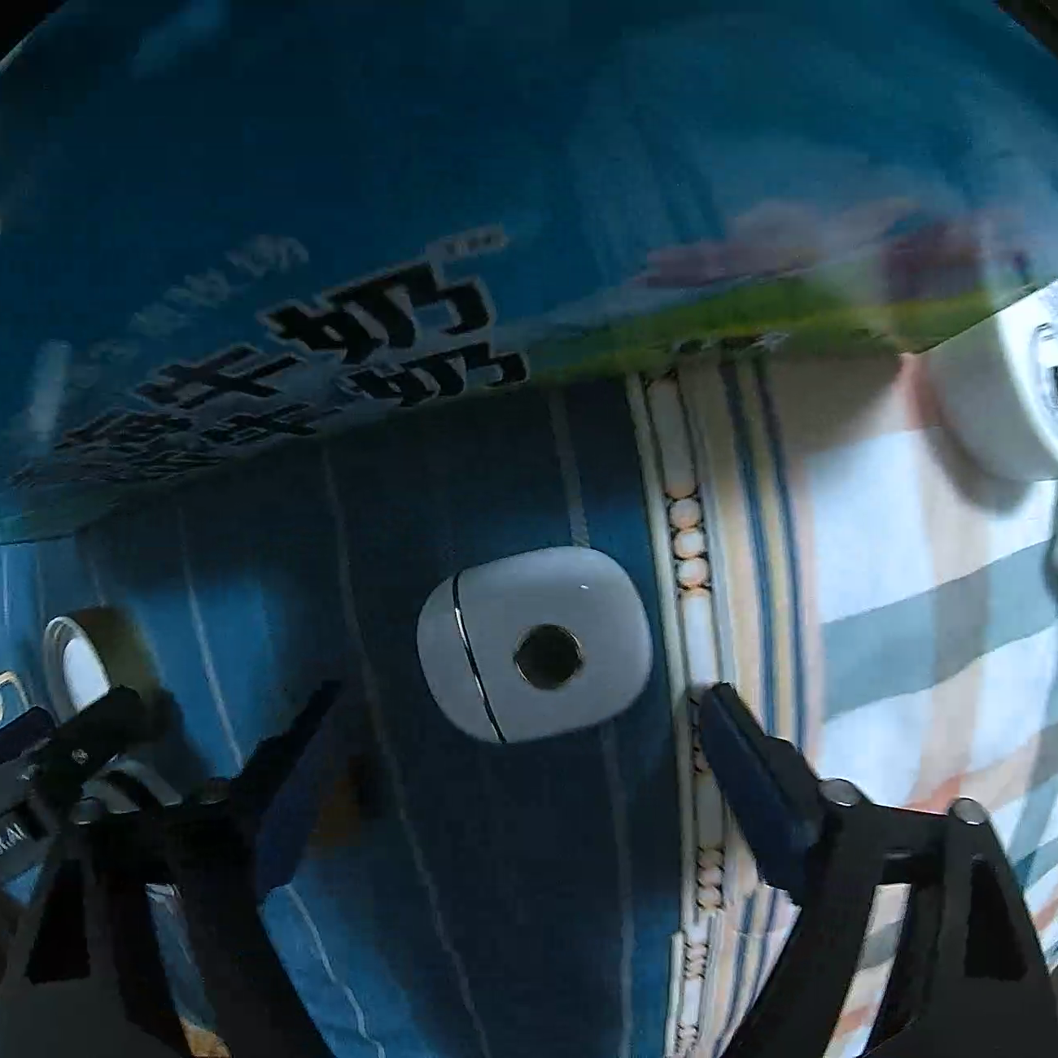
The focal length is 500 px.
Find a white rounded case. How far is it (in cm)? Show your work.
Position in the image: (535, 644)
Edge pixels: (423, 671), (646, 618)
Span in pixels = √((646 − 423)² + (671 − 618)²) = 229 px
Physical span ≈ 5.5 cm
Distance from the camera = focal length × physical span / span in pixels = 500 × 5.5 / 229 = 12.0 cm
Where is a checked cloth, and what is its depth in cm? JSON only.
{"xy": [937, 619], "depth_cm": 9.6}
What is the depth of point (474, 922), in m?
0.133
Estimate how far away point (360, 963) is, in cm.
14.2
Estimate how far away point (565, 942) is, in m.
0.130
